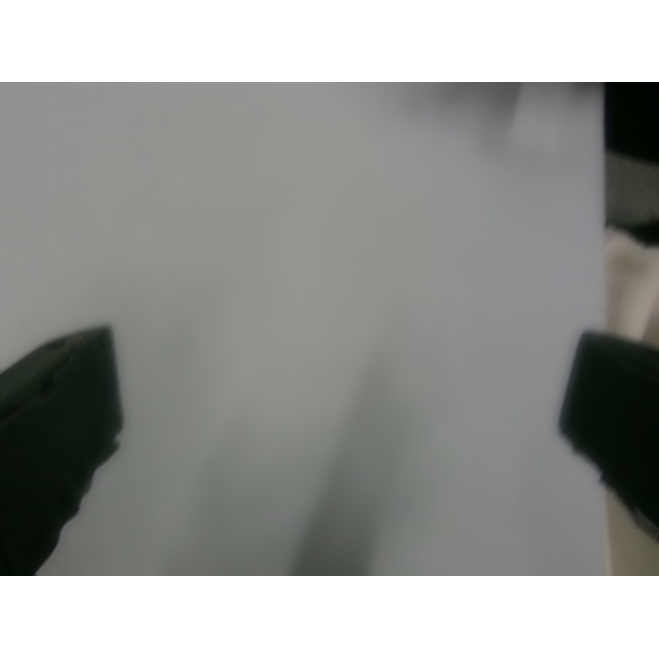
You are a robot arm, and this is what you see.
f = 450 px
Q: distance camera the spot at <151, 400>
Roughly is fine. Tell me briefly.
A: Roughly 6 inches from the viewpoint.
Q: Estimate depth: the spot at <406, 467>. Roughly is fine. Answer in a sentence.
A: That's 6 inches.
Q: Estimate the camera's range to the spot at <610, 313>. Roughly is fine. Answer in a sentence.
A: The spot at <610, 313> sits about 10 inches away.
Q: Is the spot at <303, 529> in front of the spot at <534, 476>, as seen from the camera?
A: Yes.
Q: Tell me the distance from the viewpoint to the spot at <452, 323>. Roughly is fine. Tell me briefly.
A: About 7 inches.
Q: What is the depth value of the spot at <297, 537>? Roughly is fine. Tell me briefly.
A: Maybe 5 inches.
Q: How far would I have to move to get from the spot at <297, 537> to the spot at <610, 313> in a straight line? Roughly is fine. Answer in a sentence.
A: I get 8 inches.
